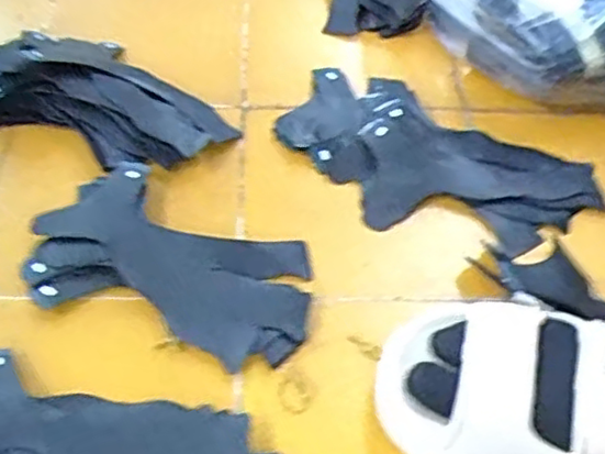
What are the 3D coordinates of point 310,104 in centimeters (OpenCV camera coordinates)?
(0.7, -10.6, 63.4)

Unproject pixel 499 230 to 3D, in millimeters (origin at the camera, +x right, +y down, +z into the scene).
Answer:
(152, 2, 571)

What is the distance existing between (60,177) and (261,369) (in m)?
0.235

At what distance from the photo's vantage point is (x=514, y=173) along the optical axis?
0.597 meters

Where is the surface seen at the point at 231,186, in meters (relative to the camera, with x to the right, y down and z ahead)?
(-0.058, -0.033, 0.587)

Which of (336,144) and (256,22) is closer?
(336,144)

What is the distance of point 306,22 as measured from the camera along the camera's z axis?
0.716m

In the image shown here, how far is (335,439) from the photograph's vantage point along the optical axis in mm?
469

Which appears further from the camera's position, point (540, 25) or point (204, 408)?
point (540, 25)

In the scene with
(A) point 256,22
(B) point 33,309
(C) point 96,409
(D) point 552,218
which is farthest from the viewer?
(A) point 256,22

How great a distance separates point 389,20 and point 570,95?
18.8cm

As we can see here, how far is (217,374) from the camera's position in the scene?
0.487m

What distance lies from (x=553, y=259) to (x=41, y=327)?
0.360 meters

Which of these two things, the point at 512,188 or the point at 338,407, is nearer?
the point at 338,407

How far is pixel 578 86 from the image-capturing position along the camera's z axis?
614 mm

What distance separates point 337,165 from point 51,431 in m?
0.298

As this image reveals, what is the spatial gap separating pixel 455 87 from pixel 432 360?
0.993ft

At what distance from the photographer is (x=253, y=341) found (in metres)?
0.502

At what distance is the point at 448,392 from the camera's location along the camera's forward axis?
441mm

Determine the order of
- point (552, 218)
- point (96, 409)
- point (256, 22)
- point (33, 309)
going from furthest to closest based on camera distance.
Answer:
1. point (256, 22)
2. point (552, 218)
3. point (33, 309)
4. point (96, 409)

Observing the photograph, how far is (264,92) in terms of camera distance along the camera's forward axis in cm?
65.4

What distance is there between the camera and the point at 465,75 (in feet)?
2.206

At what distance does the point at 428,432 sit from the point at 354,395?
6.2 cm
